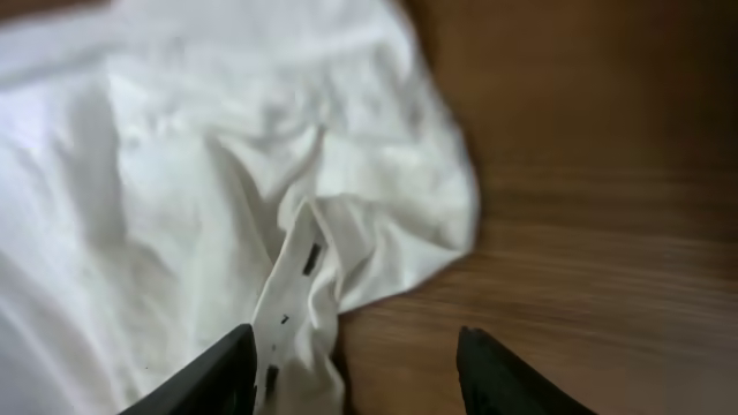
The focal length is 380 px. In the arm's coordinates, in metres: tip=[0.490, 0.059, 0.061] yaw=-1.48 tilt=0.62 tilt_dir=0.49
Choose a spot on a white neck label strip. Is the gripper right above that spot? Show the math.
White neck label strip: at (293, 277)
Spot straight below the gripper: (412, 307)
Offset right in the image ≈ -0.057 m
Offset up in the image ≈ 0.012 m
Image right, in the arm's axes = (cos(yaw), sin(yaw)) = (cos(-1.48), sin(-1.48)) = (0.091, -0.996)
Image up, in the arm's axes = (-sin(yaw), cos(yaw)) = (0.996, 0.091)
Move = offset right * image right + offset up * image up = -0.057 * (0.091, -0.996) + 0.012 * (0.996, 0.091) = (0.007, 0.058) m
Target = tip + move = (0.490, 0.059) + (0.007, 0.058) = (0.497, 0.117) m
Length of the move = sqrt(0.007^2 + 0.058^2) = 0.058 m
Lined up (within 0.02 m)? 0.058 >= 0.02, so no
